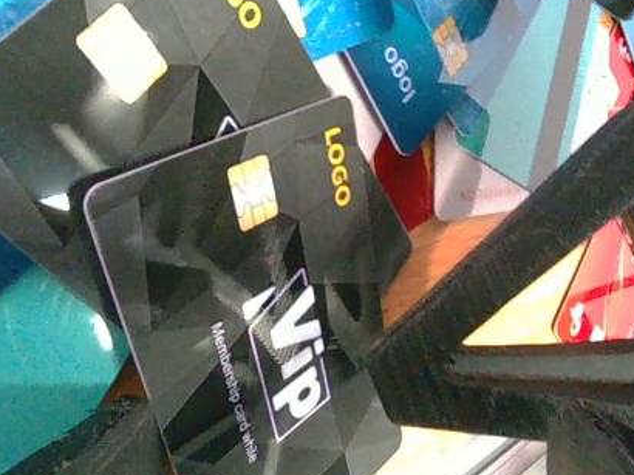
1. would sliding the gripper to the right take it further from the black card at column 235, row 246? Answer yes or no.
yes
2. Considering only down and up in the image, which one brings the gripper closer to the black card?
up
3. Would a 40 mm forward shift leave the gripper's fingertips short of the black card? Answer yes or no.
no
